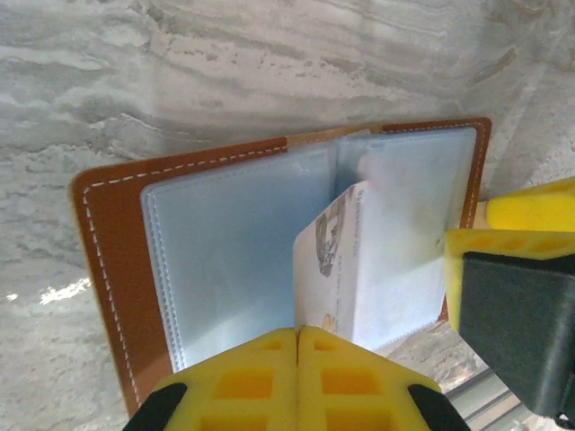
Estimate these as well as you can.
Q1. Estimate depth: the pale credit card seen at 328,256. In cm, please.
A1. 11.9 cm

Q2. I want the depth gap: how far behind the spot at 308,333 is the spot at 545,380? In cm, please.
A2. 2.3 cm

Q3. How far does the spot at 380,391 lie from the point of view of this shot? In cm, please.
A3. 6.2 cm

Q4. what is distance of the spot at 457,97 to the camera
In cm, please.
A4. 14.1 cm

